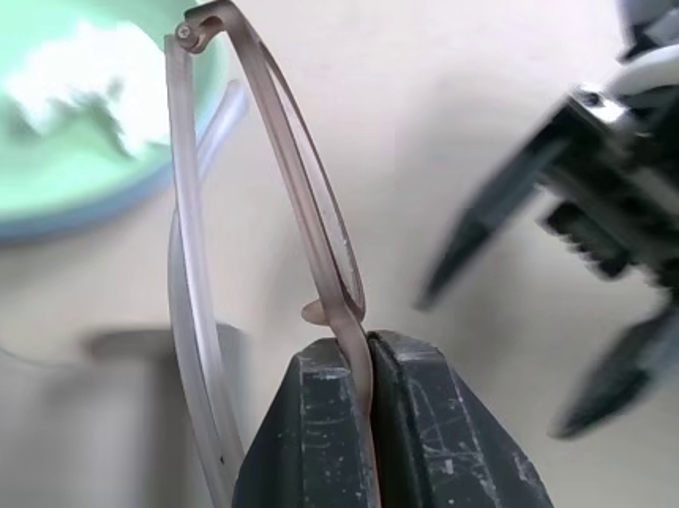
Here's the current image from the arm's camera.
* **depth to point column 416, row 18:** 392 mm.
* **point column 416, row 18 to point column 327, row 491 straight line:** 373 mm.
* **point column 667, row 85 distance to camera:** 200 mm.
* **point column 627, row 171 range from camera:** 200 mm.
* **point column 340, row 120 depth:** 327 mm.
